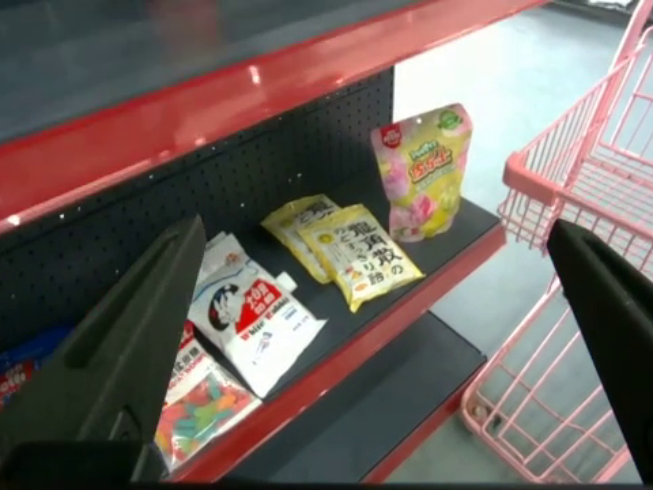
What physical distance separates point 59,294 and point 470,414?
77.1 centimetres

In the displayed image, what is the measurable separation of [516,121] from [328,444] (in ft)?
5.88

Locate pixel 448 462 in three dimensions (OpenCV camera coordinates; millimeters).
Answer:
(259, 462, 925)

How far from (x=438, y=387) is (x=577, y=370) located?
36.5 cm

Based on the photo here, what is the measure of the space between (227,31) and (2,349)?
0.55 m

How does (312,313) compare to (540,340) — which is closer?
(312,313)

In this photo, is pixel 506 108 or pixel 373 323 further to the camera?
pixel 506 108

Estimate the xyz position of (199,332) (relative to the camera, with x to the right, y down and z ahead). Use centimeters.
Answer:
(-17.6, 12.3, 62.7)

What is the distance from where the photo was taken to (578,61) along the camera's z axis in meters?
2.47

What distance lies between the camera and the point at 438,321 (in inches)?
41.19

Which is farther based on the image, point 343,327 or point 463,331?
point 463,331

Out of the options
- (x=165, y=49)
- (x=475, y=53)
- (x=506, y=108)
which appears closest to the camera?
(x=165, y=49)

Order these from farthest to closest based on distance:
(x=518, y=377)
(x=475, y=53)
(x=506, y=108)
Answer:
(x=475, y=53) → (x=506, y=108) → (x=518, y=377)

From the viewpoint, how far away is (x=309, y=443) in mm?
882

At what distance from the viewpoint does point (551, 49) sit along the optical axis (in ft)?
8.47

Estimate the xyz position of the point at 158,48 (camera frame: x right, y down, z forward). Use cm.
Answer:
(-11.8, -13.8, 32.1)

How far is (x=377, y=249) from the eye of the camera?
707mm

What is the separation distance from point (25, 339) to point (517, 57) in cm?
270.1

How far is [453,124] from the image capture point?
2.245 ft

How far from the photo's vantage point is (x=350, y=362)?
0.63 metres

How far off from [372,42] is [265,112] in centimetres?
10.6

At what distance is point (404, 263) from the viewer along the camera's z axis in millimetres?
694

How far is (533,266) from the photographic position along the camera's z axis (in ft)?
4.22
